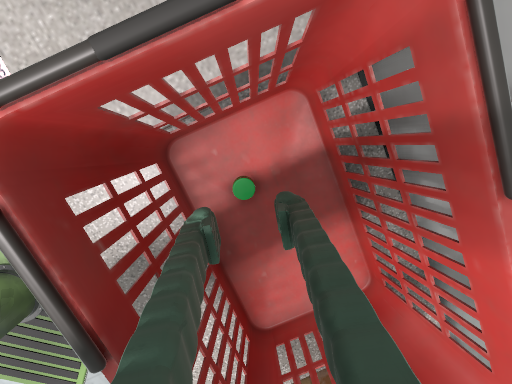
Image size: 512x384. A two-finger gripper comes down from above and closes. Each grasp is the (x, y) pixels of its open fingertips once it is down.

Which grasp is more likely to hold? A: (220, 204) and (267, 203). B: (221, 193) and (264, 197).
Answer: B

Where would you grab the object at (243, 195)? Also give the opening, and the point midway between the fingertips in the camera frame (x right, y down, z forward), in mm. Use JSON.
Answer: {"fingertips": [[226, 187], [261, 186]], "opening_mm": 51, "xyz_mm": [-17, -7, 380]}

